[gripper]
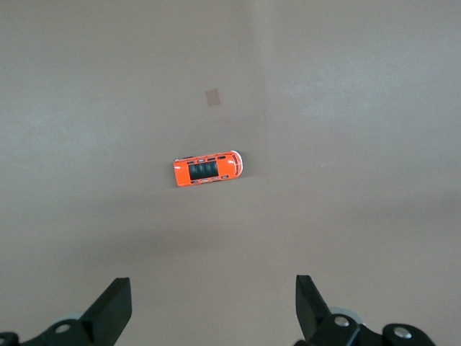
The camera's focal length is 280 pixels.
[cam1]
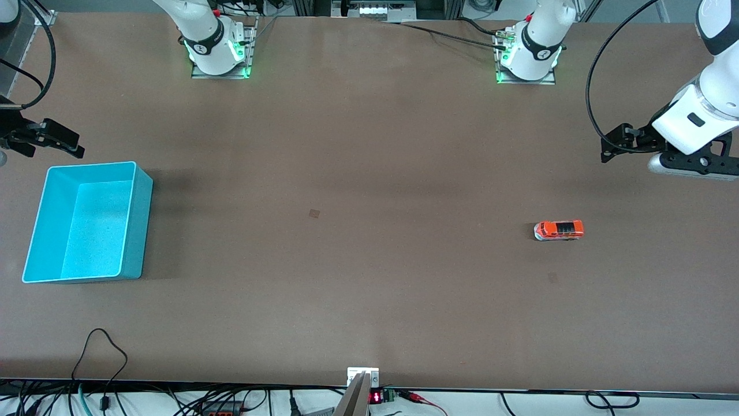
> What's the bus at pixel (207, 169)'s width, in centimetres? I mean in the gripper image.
4.7
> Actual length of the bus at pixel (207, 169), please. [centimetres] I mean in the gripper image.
12.2
